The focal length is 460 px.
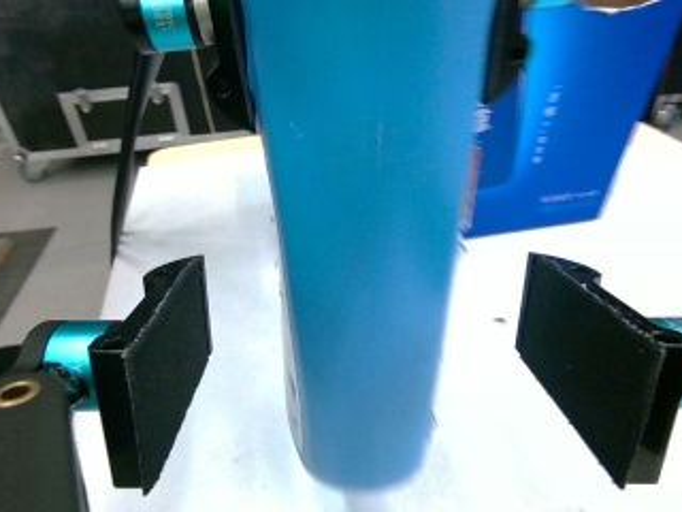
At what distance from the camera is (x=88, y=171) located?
201.5 centimetres

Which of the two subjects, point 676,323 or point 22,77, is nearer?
point 676,323

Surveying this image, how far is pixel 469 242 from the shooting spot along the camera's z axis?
367 millimetres

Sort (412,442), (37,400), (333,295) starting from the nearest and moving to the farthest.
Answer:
(37,400), (333,295), (412,442)

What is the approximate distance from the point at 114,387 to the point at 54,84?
2.08 meters

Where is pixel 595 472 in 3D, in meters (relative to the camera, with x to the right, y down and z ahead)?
(0.118, 0.100, 0.220)

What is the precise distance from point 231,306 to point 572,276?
0.852ft

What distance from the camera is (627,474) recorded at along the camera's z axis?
72 mm

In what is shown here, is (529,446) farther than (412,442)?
Yes

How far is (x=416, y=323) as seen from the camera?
0.344 ft

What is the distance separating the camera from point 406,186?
0.275 feet

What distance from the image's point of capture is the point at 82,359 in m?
0.07

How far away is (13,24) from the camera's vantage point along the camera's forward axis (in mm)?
1568

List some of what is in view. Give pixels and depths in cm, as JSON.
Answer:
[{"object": "bottle", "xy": [359, 233], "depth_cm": 8.8}]

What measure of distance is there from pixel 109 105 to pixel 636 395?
207.4 cm

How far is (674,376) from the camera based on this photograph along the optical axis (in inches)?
2.62

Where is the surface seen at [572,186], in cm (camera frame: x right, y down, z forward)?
(17.2, -5.2, 35.5)
